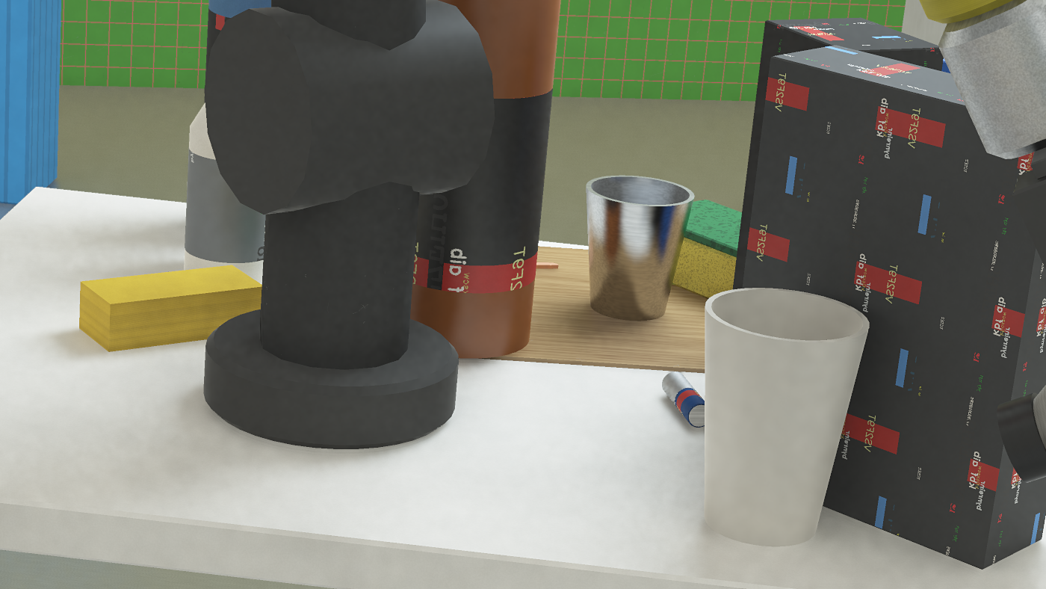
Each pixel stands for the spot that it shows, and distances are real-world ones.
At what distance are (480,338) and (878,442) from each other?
27.8 cm

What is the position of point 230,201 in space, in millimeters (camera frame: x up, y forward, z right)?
(57, 1411, -179)

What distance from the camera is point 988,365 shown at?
3.597ft

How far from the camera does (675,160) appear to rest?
470.5 centimetres

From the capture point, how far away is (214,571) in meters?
1.10

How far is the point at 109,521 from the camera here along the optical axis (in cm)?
109.8

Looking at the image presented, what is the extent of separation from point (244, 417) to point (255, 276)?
24.9 cm

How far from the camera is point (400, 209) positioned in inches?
47.06

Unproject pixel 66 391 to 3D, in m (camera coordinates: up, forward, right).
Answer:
(-0.052, 1.238, -0.246)

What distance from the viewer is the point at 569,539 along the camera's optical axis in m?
1.11

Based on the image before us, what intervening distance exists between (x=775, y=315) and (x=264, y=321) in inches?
10.70

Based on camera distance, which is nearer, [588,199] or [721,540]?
[721,540]

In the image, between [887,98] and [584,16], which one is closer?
[887,98]

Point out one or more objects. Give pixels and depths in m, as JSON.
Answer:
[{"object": "cup", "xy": [634, 244], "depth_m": 1.402}, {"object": "block", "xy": [164, 306], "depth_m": 1.311}]

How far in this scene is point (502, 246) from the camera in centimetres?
131.9

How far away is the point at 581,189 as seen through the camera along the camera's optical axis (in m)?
4.43

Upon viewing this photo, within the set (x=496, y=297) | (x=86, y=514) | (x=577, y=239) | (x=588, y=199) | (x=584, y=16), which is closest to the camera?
(x=86, y=514)

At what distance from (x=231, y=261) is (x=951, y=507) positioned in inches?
19.94
